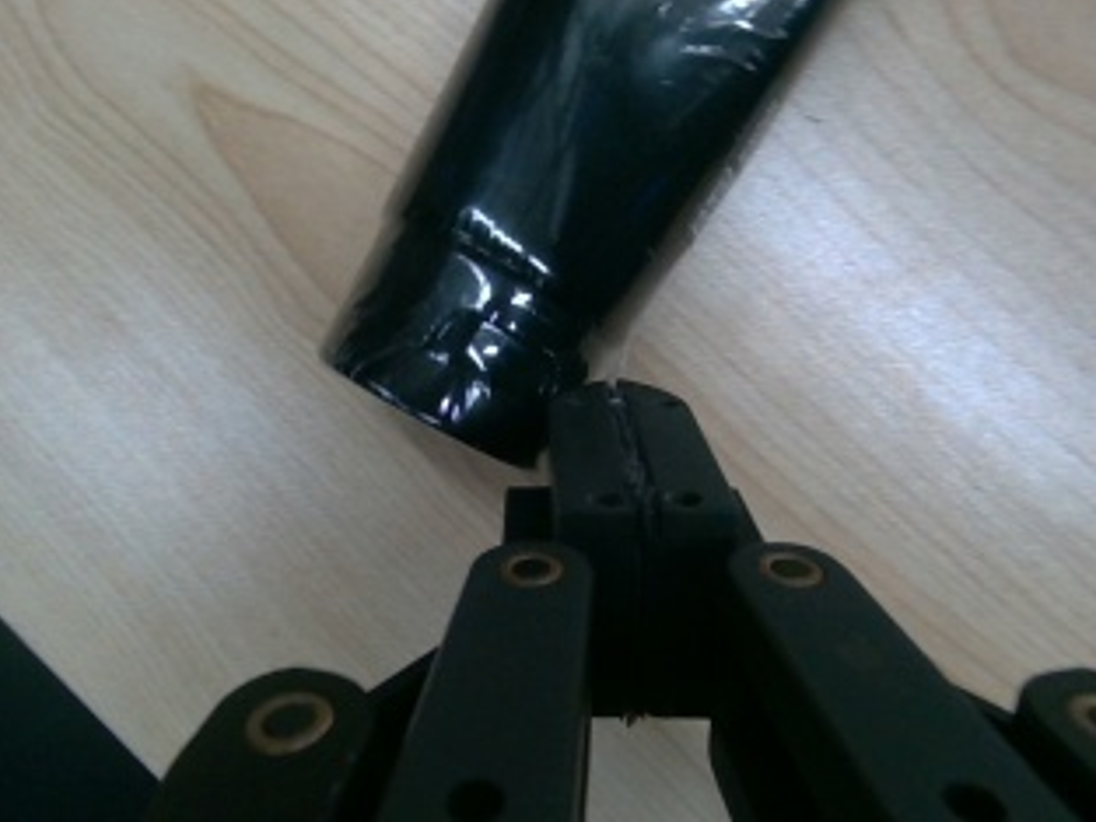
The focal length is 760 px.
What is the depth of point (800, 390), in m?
0.130
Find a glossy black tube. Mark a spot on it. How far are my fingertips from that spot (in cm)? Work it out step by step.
Where the fingertips would meet: pixel (608, 446), depth: about 11.2 cm
Glossy black tube: pixel (618, 78), depth: about 10.3 cm
Ahead = object depth - fingertip depth = 10.3 - 11.2 = -0.9 cm
Right of the fingertips: about 0.1 cm
Down from the fingertips: about -5.1 cm
Distance = sqrt(ahead^2 + right^2 + down^2) = sqrt((-0.9)^2 + 0.1^2 + (-5.1)^2) = 5.2 cm
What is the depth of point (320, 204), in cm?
13.5
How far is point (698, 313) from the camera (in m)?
0.131
